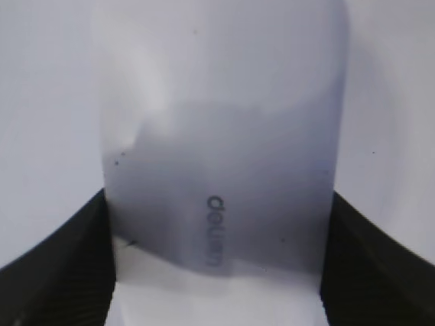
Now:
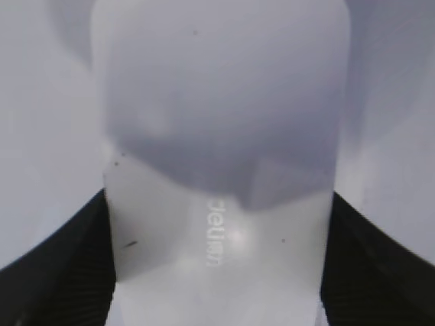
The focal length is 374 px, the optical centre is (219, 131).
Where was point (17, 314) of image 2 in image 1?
on the gripper
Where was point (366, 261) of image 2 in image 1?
on the gripper
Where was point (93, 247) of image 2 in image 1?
on the gripper
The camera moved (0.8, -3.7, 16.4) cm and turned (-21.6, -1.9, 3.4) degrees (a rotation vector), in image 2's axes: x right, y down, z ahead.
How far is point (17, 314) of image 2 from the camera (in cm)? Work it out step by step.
Same point in image 1: it moves with the camera, so can't triangulate
Depth by eye ≈ 6.0 cm
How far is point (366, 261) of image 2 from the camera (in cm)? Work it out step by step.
Same point in image 1: it moves with the camera, so can't triangulate
Depth by eye ≈ 8.2 cm
